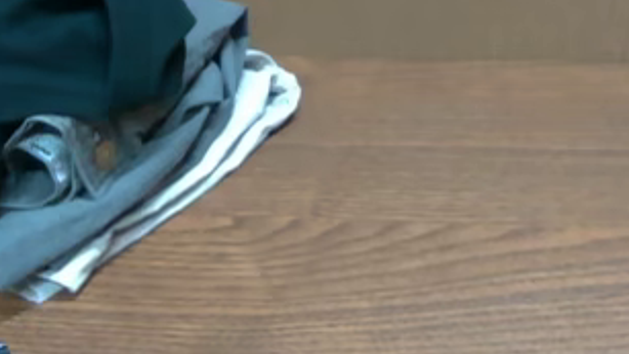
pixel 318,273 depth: 366mm.
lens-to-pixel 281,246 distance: 387mm.
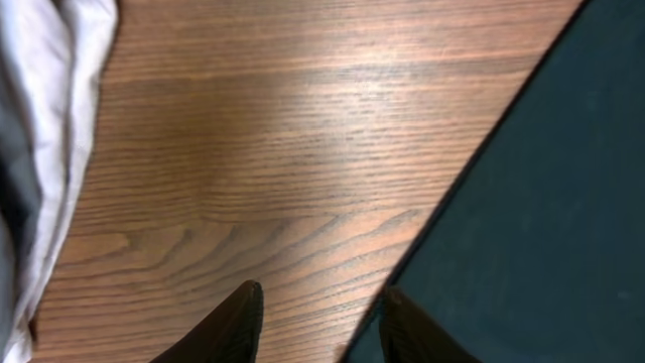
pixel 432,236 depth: 220mm.
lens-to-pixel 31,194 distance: 165mm.
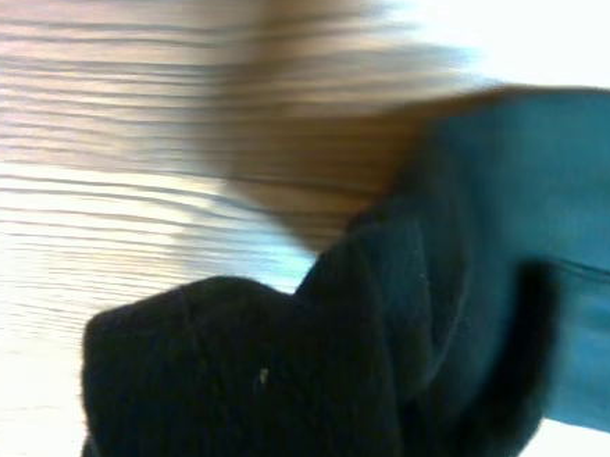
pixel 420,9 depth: 125mm.
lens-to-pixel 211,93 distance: 151mm.
